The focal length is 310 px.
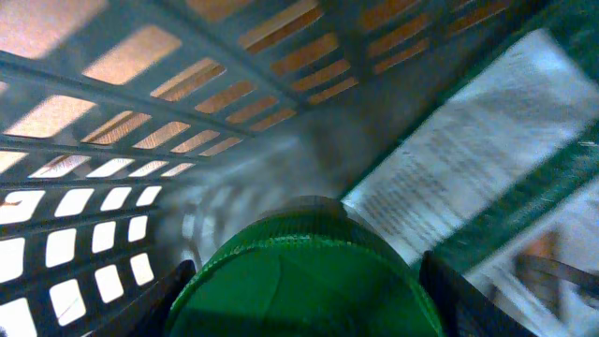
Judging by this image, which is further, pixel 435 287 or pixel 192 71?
pixel 192 71

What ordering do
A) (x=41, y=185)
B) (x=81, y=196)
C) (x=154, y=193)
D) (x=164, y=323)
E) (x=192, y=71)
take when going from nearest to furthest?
(x=164, y=323), (x=192, y=71), (x=41, y=185), (x=81, y=196), (x=154, y=193)

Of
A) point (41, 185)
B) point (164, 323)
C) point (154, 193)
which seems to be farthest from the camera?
point (154, 193)

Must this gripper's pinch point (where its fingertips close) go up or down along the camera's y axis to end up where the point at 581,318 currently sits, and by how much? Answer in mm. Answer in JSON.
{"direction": "down", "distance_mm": 36}

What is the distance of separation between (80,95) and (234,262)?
6.9cm

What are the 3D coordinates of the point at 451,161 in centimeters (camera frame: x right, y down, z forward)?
(7.7, -0.4, 15.3)

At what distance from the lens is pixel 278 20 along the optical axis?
0.093 meters

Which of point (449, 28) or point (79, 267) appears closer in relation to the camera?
point (449, 28)

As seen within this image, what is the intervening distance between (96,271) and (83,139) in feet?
0.337

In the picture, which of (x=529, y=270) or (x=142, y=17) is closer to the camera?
(x=142, y=17)

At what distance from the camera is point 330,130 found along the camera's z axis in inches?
7.10

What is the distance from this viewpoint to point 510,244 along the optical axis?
0.476 feet

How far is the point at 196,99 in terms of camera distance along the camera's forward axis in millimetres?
118

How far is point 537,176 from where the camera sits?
140mm

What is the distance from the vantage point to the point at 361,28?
115 mm

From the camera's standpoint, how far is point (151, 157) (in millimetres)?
156

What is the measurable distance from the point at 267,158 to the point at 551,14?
0.161m

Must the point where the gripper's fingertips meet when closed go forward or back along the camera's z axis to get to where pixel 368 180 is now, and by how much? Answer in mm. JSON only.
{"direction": "forward", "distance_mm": 75}

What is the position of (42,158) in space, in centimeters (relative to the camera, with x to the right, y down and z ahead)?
(-9.9, -0.4, 11.5)

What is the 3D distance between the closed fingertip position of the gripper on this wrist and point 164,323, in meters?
0.042

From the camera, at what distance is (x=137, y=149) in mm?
140

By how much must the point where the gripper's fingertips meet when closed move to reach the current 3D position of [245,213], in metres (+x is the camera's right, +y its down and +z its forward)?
(-0.036, -0.004, 0.110)

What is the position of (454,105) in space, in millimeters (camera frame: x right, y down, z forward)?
(78, -32, 153)

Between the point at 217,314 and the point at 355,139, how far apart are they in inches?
4.98

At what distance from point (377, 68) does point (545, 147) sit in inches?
3.38

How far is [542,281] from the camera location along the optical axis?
0.142 metres

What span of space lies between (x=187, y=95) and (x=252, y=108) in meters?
0.037
